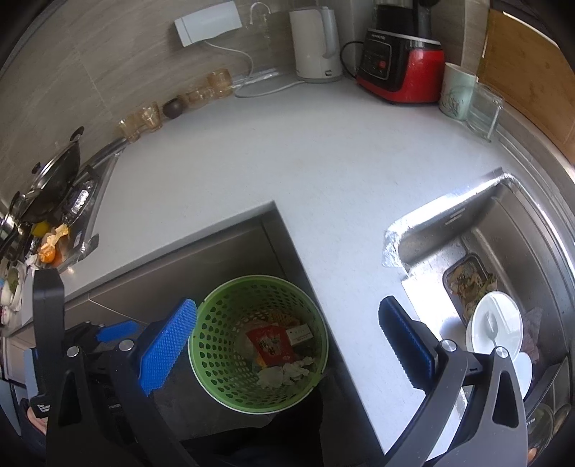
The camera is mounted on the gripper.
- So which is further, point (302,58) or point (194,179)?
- Point (302,58).
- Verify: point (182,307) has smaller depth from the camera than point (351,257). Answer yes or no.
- Yes.
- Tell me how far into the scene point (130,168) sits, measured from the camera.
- Approximately 48 centimetres.
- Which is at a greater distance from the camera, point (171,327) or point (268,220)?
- Point (268,220).
